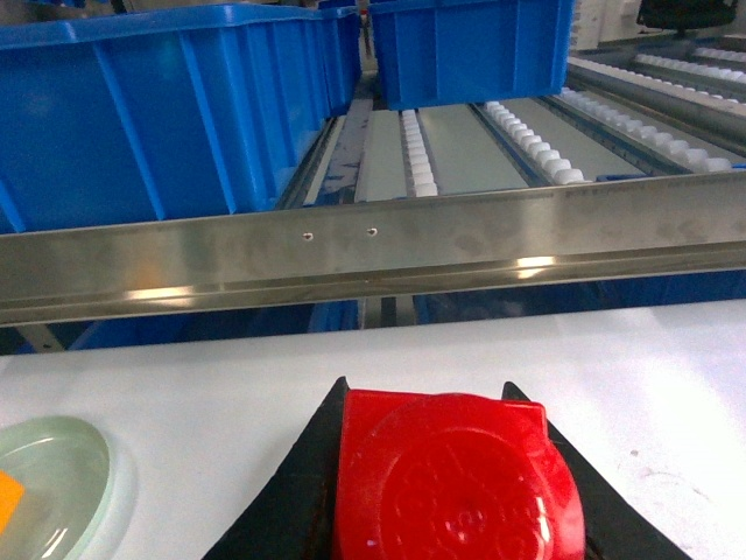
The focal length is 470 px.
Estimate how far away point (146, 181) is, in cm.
37.5
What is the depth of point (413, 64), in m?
0.794
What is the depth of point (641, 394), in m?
0.434
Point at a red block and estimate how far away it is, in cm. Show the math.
Location: (448, 478)
Edge pixels: (338, 474), (571, 474)
Size in pixels = 571 - 338 = 233 px
Real size ≈ 3.3 cm
Depth = focal length · real size / size in pixels = 470 · 3.3 / 233 = 6.7 cm
